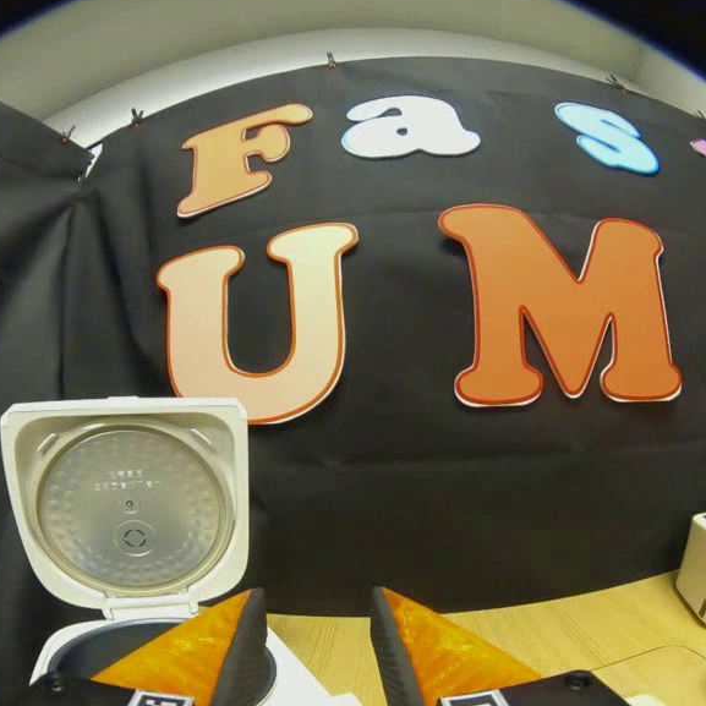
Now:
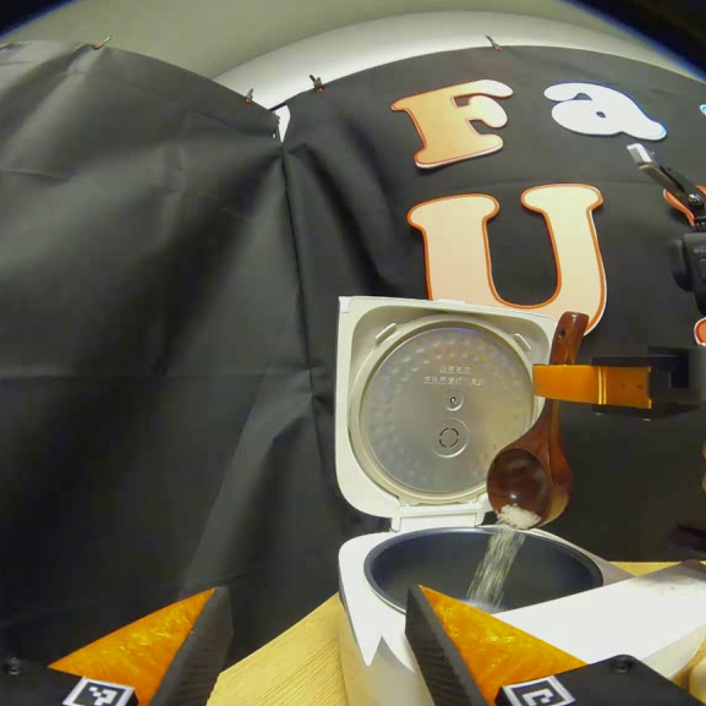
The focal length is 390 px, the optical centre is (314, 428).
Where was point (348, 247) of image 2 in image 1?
[113, 307]
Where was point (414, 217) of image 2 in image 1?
[162, 276]
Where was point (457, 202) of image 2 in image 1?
[203, 257]
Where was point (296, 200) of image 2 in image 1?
[73, 255]
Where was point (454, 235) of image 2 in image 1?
[195, 296]
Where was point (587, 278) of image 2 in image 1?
[325, 336]
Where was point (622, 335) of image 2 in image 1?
[364, 399]
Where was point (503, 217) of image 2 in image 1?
[247, 271]
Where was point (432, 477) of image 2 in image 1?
[129, 573]
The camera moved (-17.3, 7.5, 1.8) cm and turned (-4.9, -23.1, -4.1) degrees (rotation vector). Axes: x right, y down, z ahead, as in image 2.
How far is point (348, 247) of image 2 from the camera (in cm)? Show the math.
Same point in image 1: (113, 307)
Lens distortion: too large to triangulate
Depth: about 77.3 cm
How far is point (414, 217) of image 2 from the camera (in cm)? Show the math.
Same point in image 1: (162, 276)
Lens distortion: too large to triangulate
Depth: about 60.9 cm
